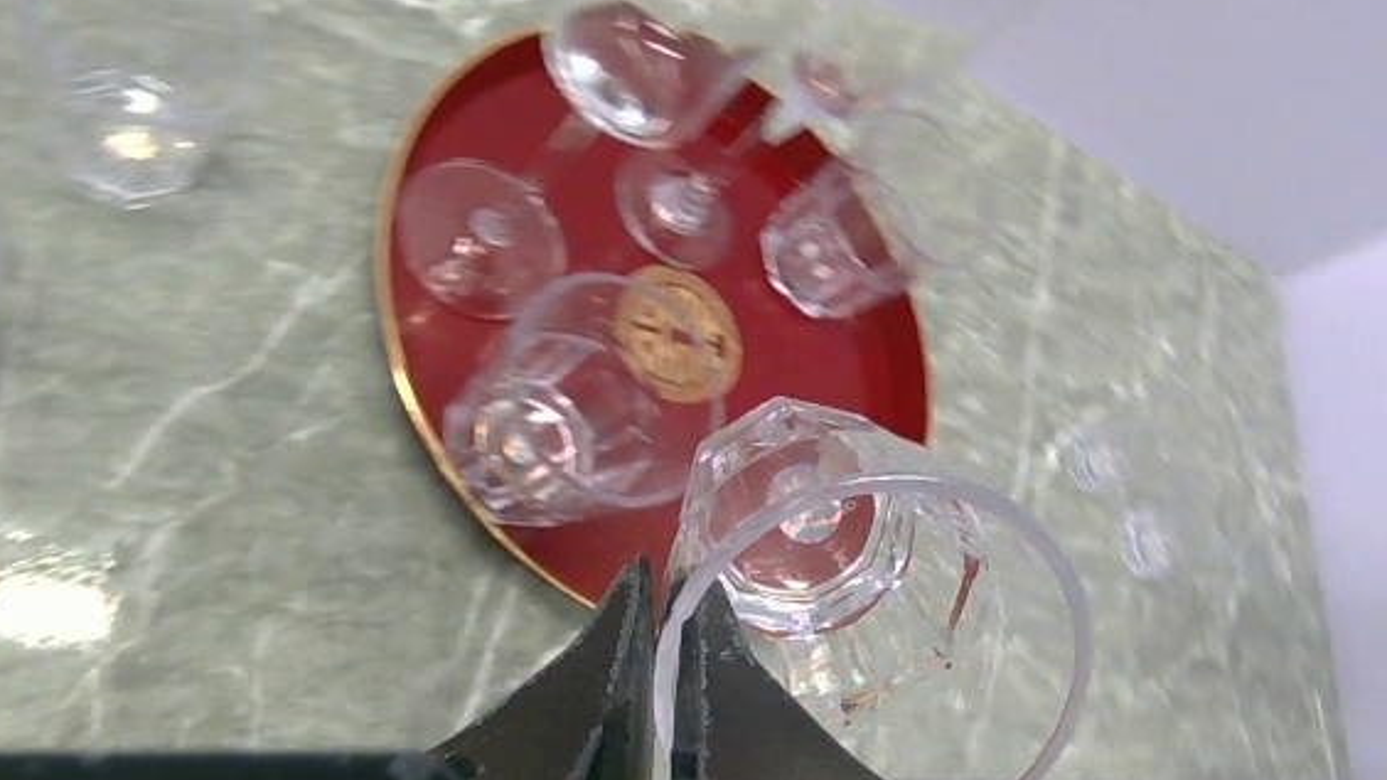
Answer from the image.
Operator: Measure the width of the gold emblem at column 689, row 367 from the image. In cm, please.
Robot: I'd put it at 6.8cm.
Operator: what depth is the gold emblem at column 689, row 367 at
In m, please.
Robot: Depth: 0.467m.
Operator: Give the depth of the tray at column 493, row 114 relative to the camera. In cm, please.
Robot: Somewhere near 43.4cm.
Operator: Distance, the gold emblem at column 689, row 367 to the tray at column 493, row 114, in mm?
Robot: approx 146mm
